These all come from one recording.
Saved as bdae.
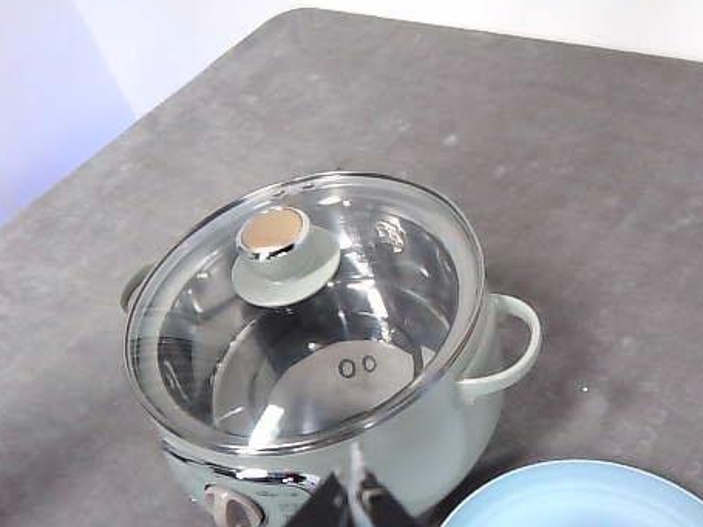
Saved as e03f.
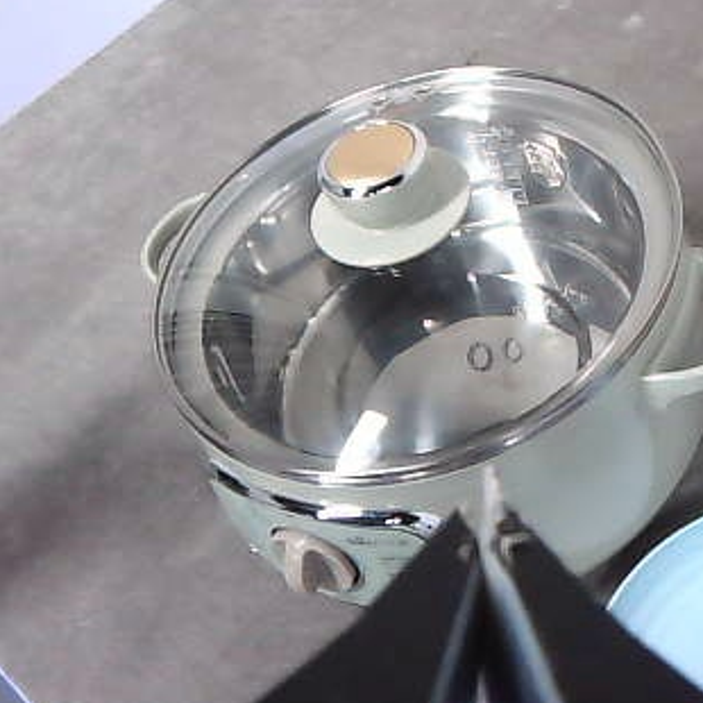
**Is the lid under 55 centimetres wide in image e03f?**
yes

